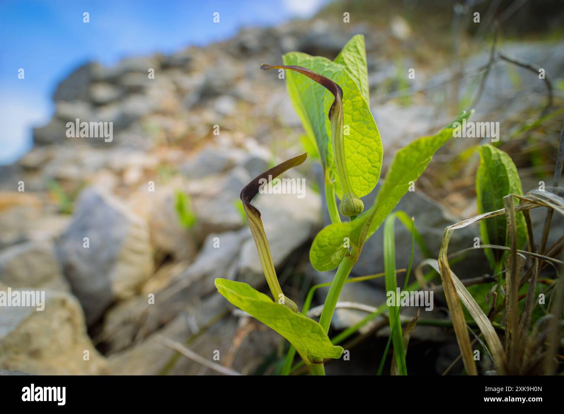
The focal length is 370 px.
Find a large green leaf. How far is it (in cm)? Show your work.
Pixel: (383, 202)
Opposite edges: (315, 269), (468, 112)
Size in pixels = √((468 - 315)² + (269 - 112)²) = 219 px
True size ≈ 5.7 cm
Distance = focal length · true size / size in pixels = 370 · 5.7 / 219 = 9.6 cm
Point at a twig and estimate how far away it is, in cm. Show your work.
Pixel: (195, 356)
Opposite edges: (157, 337), (240, 374)
Size in pixels = √((240 - 157)² + (374 - 337)²) = 91 px
True size ≈ 4.3 cm
Distance = focal length · true size / size in pixels = 370 · 4.3 / 91 = 17.5 cm
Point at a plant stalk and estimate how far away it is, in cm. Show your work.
Pixel: (333, 303)
Opposite edges: (313, 373), (347, 256)
Size in pixels = √((347 - 313)² + (373 - 256)²) = 122 px
True size ≈ 3.5 cm
Distance = focal length · true size / size in pixels = 370 · 3.5 / 122 = 10.6 cm
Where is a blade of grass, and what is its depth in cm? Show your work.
Pixel: (406, 276)
Opposite edges: (381, 374), (413, 218)
Size in pixels = √((413 - 381)² + (374 - 218)²) = 159 px
True size ≈ 5.7 cm
Distance = focal length · true size / size in pixels = 370 · 5.7 / 159 = 13.3 cm
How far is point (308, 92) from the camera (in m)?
0.11
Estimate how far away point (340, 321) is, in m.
0.16
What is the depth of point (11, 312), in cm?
19.6
